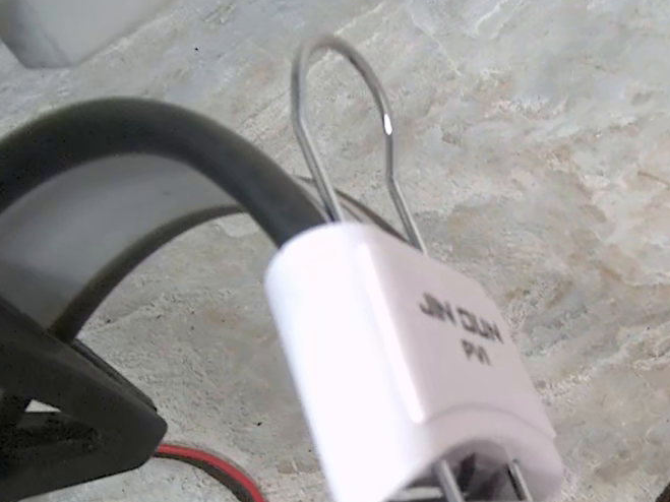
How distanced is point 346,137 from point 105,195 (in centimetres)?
29.3

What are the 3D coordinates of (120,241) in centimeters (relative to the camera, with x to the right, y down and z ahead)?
(-4.1, 0.0, 16.3)

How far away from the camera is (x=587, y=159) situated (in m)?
0.365

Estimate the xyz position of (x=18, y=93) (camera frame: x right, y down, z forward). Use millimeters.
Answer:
(-195, -89, 569)

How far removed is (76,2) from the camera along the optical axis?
14.1 cm

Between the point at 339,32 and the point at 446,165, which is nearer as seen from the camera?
the point at 446,165

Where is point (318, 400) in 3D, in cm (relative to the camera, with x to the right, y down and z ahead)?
(-0.2, 1.7, 8.5)

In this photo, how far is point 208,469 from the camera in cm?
30.3

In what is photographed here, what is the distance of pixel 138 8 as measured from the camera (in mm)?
147

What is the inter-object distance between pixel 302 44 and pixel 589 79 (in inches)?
7.80

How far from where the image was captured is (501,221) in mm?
352

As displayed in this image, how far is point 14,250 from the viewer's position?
160 mm

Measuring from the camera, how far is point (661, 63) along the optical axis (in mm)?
403

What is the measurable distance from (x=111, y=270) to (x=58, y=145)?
0.033 meters

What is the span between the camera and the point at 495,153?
39.0 cm

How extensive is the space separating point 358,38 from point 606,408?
0.325m

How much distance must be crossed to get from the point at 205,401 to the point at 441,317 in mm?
252

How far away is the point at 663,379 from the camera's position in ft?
0.848

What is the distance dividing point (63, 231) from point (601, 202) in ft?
0.847
